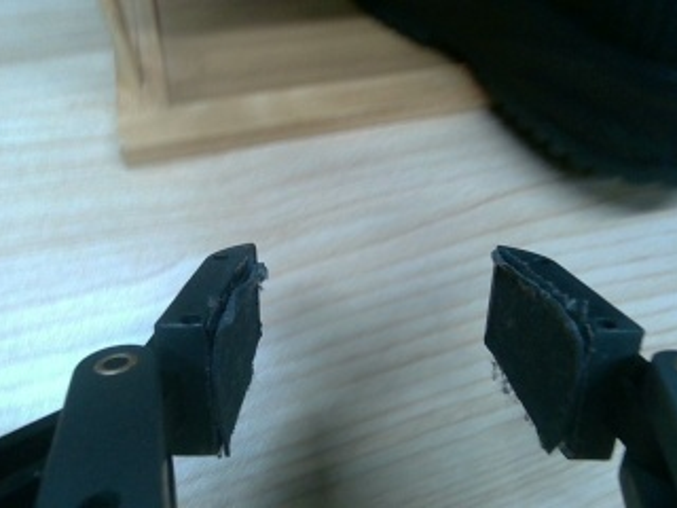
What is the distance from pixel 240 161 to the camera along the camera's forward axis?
18.0 cm

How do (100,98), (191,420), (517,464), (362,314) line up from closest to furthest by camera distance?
(191,420)
(517,464)
(362,314)
(100,98)

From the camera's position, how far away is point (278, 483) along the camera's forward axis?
121mm

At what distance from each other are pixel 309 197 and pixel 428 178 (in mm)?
49

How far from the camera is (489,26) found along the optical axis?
0.180 m

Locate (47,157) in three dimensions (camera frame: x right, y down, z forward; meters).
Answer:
(-0.114, -0.038, 0.175)

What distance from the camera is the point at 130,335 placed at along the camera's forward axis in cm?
13.9

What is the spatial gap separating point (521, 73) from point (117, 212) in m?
0.160

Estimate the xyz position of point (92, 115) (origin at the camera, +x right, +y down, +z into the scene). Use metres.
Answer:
(-0.104, -0.058, 0.189)

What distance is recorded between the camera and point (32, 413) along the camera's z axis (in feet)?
0.409

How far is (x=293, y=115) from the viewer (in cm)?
18.1

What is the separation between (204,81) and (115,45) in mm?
37

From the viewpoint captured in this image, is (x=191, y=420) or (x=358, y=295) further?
(x=358, y=295)

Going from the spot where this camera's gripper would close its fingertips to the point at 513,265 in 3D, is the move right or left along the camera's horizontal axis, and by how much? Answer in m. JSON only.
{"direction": "right", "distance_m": 0.028}

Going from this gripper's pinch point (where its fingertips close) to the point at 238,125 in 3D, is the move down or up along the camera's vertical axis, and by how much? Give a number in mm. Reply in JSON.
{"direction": "up", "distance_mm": 56}

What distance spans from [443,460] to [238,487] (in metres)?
0.056

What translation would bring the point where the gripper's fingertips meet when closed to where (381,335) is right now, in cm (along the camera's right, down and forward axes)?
(0.6, 1.9, 3.4)

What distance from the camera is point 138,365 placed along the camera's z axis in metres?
0.066

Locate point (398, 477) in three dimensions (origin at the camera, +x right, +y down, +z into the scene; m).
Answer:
(0.016, 0.061, 0.125)

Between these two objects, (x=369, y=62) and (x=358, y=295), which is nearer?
(x=358, y=295)

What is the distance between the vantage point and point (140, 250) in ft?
0.510

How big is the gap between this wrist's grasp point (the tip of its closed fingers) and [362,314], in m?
0.039

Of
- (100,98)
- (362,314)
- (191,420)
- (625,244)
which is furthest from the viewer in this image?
(100,98)

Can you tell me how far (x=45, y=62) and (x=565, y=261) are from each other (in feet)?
0.789

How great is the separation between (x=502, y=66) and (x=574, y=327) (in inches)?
5.59

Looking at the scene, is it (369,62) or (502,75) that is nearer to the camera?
(502,75)

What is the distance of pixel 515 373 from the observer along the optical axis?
0.090 metres
